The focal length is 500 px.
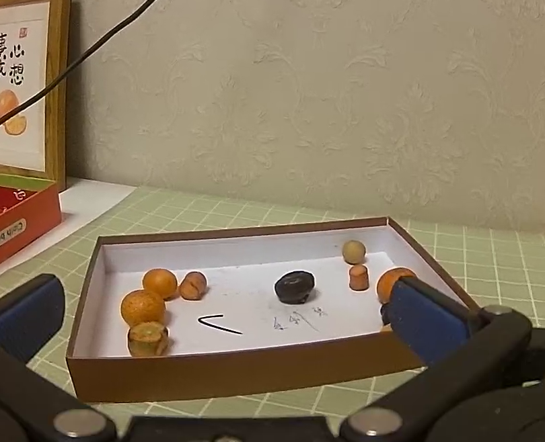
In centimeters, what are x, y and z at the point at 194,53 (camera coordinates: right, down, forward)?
(-11.4, -24.5, 69.9)

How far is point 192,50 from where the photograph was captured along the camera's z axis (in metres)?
0.698

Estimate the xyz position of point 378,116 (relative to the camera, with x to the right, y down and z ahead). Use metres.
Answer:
(0.144, -0.138, 0.655)

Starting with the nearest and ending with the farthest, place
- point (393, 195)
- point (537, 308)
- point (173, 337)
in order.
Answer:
point (173, 337), point (537, 308), point (393, 195)

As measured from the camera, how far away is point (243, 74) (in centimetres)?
69.0

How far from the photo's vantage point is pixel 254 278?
53.0cm

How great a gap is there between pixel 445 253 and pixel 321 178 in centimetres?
21.6

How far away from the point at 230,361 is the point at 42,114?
585mm

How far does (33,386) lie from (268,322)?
0.392 meters

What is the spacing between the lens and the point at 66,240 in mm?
593

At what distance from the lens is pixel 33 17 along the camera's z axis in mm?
705

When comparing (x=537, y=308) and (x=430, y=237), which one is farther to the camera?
(x=430, y=237)

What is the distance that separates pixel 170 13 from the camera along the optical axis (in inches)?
27.03

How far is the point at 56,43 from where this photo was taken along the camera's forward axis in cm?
69.9

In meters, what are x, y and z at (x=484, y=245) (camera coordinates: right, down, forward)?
(0.269, 0.036, 0.597)

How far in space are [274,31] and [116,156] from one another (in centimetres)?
34.1

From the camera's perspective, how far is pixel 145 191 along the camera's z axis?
0.744 metres

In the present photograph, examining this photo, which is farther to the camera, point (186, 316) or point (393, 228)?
point (393, 228)

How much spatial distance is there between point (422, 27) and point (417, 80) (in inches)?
2.74

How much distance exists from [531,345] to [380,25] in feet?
1.956

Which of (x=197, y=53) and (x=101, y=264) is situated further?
(x=197, y=53)

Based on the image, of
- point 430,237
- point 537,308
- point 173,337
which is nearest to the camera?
point 173,337

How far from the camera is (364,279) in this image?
0.504 meters
